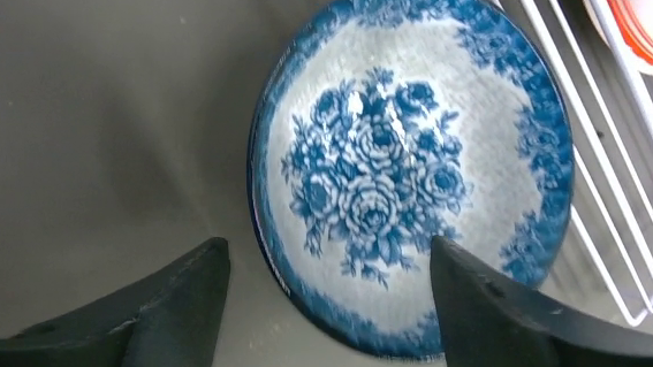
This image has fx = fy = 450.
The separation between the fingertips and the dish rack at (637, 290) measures 216 mm.
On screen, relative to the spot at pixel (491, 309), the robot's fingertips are higher.
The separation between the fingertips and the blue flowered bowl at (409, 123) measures 67 mm.
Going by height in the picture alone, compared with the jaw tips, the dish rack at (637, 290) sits lower.
